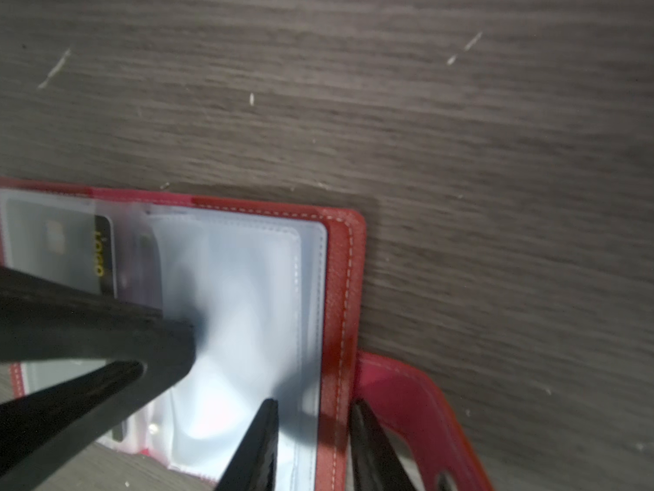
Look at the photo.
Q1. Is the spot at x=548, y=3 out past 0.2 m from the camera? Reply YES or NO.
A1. NO

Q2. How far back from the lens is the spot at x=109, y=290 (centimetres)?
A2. 10.3 cm

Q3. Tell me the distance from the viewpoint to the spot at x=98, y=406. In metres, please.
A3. 0.078 m

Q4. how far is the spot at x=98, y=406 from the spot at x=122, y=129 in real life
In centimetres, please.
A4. 8.2 cm

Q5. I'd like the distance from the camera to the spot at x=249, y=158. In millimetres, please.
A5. 90 mm

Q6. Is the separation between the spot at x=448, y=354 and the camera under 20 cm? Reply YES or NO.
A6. YES

